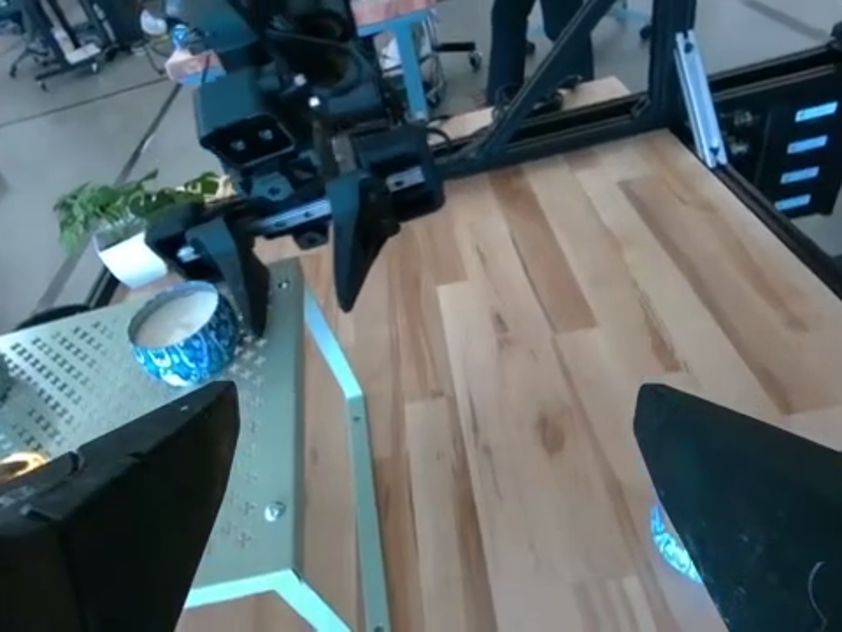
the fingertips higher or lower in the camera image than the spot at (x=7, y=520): higher
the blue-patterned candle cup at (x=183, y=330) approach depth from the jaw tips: 21.5 cm
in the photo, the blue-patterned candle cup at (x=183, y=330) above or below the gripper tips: above
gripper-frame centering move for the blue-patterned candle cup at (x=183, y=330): left 13.1 cm, then down 6.4 cm
